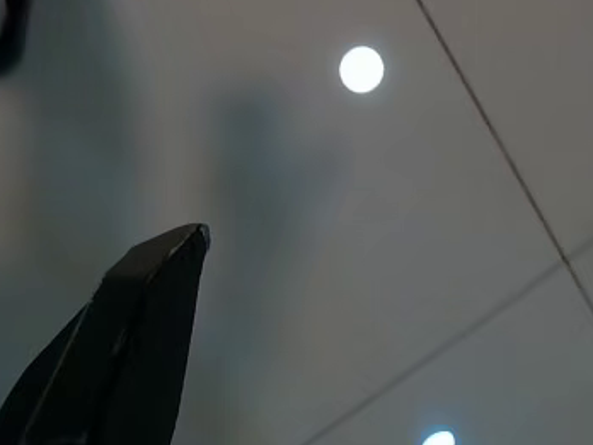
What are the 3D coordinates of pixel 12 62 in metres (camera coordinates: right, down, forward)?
(-0.252, -0.143, 0.624)

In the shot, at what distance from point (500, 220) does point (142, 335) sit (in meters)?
0.755

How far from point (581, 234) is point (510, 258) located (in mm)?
97

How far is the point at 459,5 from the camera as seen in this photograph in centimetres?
68.4

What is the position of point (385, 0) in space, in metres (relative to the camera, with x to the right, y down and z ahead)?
(0.088, -0.219, 0.662)

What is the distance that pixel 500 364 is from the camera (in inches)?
34.07

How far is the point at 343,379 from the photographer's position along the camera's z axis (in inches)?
33.08

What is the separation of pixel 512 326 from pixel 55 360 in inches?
32.70

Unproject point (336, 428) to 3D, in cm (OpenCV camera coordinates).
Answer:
(5.0, 24.5, 86.1)

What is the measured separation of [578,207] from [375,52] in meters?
0.327

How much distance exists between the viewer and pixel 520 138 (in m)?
0.761

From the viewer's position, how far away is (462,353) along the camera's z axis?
2.791ft

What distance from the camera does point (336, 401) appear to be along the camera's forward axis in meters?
0.849

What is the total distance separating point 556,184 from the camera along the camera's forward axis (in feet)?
2.601

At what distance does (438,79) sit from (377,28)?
0.091m

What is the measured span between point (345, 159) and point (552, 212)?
0.271 metres

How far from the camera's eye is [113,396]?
7.6 centimetres

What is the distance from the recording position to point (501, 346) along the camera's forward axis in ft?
2.814
